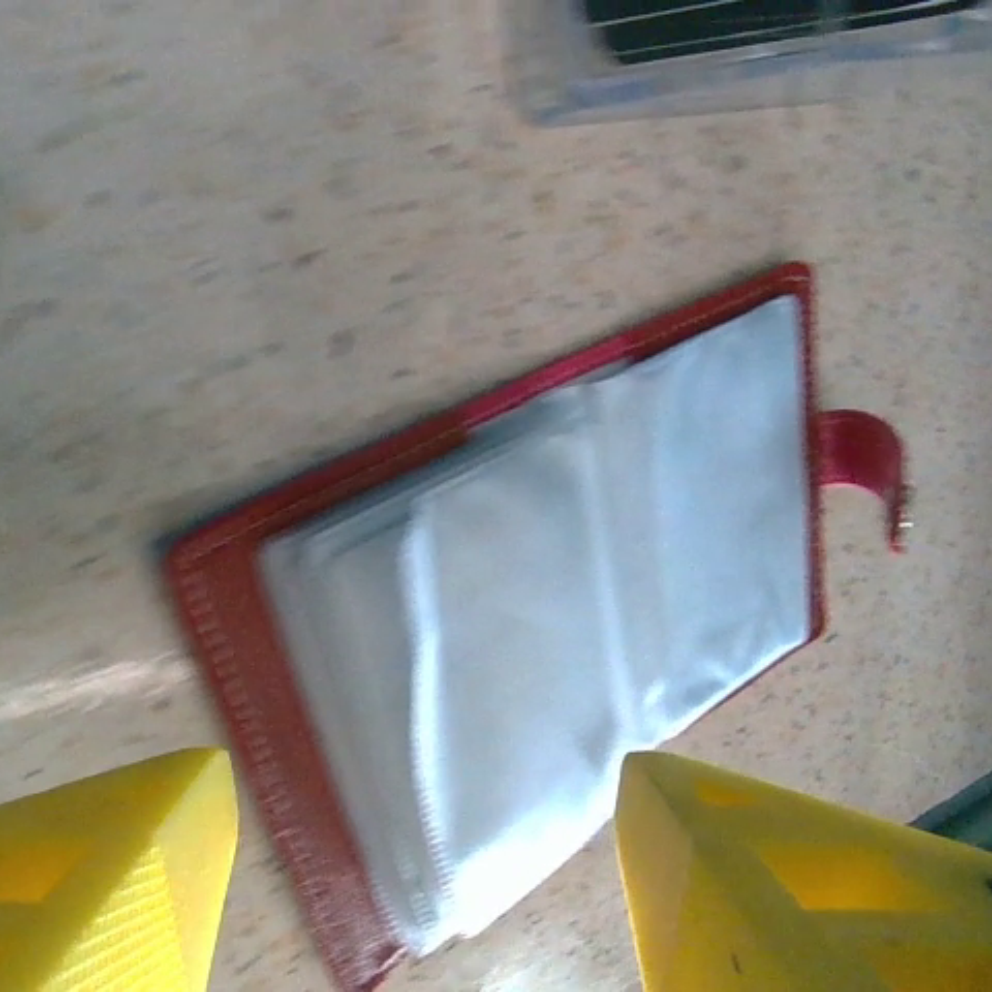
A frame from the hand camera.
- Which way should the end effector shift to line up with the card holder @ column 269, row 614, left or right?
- Horizontally, the card holder @ column 269, row 614 is offset from the gripper to the left.
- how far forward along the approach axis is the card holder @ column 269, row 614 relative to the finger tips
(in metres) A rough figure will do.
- The card holder @ column 269, row 614 lies ahead of the gripper tips, along the gripper axis, by 0.04m.
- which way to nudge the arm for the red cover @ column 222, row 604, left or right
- To line up with the red cover @ column 222, row 604, the gripper must shift left.
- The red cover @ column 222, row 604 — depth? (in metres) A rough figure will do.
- The camera is separated from the red cover @ column 222, row 604 by 0.13m.
